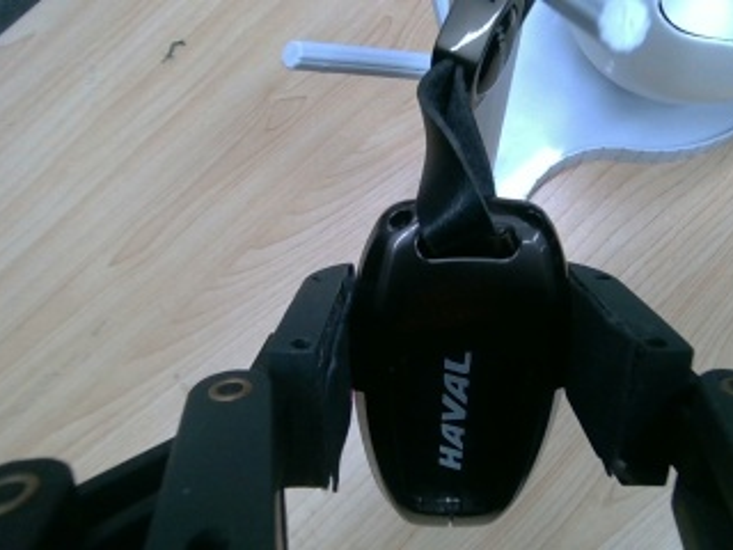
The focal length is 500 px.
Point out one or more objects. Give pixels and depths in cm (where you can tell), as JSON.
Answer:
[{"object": "metal ring", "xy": [482, 35]}, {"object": "thin white peg", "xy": [349, 60], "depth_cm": 13.7}, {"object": "black strap", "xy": [452, 173]}, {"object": "black car key fob", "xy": [452, 379], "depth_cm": 9.2}]

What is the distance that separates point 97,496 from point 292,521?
230 millimetres

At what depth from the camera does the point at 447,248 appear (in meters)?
0.089

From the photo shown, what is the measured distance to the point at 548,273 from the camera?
0.287 feet

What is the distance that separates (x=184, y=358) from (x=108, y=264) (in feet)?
0.251

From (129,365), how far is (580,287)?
0.279 metres

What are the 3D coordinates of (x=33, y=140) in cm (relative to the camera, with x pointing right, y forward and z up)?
(-21.3, 33.5, 8.6)

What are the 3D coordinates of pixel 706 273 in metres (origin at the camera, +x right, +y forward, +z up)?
(0.182, 0.251, 0.001)

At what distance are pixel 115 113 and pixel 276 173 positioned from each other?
0.381ft

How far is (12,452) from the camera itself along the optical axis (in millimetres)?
302

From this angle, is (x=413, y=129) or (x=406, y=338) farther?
(x=413, y=129)

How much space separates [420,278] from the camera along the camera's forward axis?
89 millimetres

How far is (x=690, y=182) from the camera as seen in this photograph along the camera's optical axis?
26.1cm

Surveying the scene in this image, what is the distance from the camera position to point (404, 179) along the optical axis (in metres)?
0.289

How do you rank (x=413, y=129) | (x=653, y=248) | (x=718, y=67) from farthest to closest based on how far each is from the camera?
1. (x=413, y=129)
2. (x=653, y=248)
3. (x=718, y=67)

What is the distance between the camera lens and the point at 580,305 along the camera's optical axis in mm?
87

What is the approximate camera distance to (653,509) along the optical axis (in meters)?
0.239

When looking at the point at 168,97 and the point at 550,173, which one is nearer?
the point at 550,173
